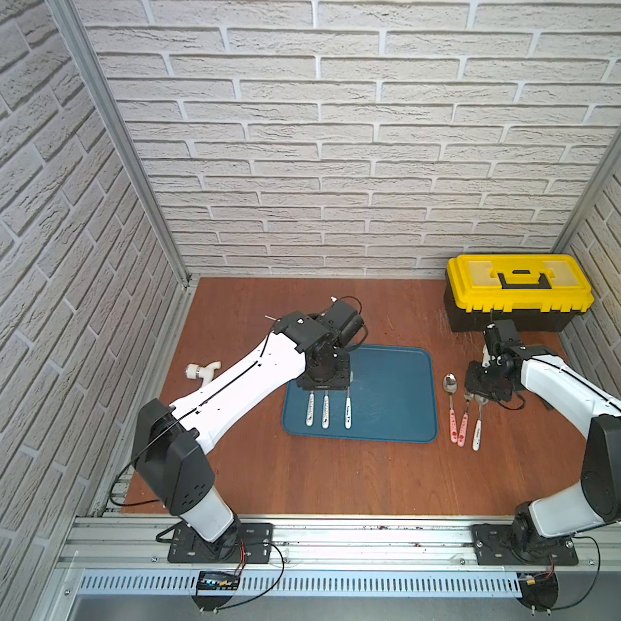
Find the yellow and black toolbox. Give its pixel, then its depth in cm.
(483, 293), 97.7 cm
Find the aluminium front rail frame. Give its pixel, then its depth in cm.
(307, 560), 74.5 cm
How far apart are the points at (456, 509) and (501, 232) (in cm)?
77.7
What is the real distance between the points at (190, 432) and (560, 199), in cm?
109.2
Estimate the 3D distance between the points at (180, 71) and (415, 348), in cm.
87.0
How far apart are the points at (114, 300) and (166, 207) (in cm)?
31.8
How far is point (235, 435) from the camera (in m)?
0.899
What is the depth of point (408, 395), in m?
0.963
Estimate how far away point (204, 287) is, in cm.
121.6
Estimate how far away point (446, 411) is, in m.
0.939
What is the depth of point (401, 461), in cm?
86.4
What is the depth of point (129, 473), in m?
0.861
